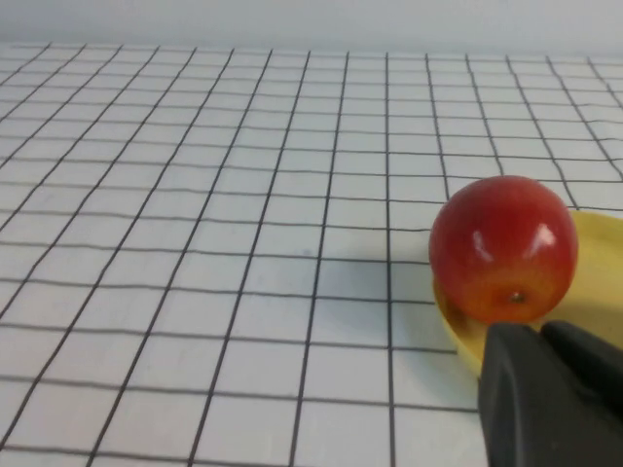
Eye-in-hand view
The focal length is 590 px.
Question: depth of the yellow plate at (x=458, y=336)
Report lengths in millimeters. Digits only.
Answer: 342

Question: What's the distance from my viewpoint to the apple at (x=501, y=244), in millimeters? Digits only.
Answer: 306

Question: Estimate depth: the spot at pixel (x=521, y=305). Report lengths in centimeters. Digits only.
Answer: 31.6

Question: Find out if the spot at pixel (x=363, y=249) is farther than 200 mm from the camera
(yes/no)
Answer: Yes.

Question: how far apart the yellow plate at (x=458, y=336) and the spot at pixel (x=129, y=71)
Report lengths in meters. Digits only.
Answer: 0.543

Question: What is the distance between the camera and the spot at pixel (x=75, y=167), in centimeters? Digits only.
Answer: 52.5

